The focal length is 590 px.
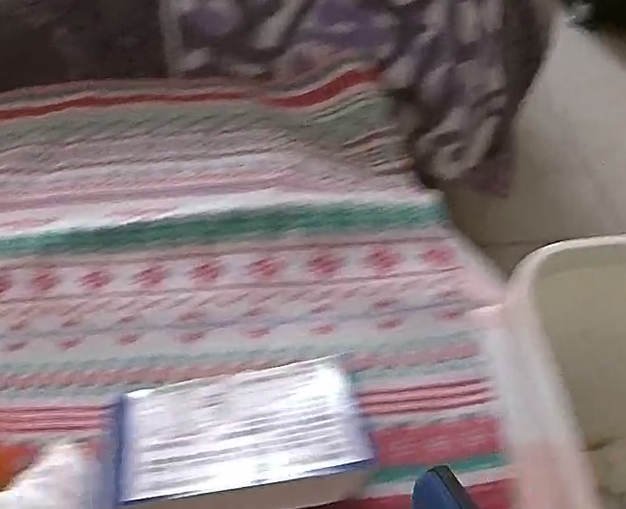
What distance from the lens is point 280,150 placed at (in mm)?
357

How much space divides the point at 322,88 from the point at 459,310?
0.720 ft

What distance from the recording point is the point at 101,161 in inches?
13.95

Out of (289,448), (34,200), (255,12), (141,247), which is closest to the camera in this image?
(289,448)

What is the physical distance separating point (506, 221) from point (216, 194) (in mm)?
467

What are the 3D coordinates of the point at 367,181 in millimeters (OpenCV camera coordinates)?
(33, -43, 348)

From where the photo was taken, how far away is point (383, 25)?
412mm

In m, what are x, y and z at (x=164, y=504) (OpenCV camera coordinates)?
(-0.048, 0.083, 0.177)

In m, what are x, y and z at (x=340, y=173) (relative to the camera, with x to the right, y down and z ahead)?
(0.017, -0.048, 0.352)

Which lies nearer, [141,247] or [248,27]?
[141,247]

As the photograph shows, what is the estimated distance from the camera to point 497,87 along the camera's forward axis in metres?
0.45

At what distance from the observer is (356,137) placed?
0.39m

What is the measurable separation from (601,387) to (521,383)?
0.16m

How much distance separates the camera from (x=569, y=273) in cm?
29.3

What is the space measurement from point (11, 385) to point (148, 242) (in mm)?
101

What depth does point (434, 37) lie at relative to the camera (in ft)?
1.34

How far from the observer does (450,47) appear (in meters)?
0.41

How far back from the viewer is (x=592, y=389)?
1.178 feet

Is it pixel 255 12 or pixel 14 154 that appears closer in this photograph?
pixel 14 154

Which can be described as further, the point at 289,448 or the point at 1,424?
the point at 1,424

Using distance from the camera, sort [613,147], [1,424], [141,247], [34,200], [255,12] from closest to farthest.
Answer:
[1,424], [141,247], [34,200], [255,12], [613,147]

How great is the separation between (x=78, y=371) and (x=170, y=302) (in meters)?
0.05

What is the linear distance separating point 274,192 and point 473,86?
0.662 feet
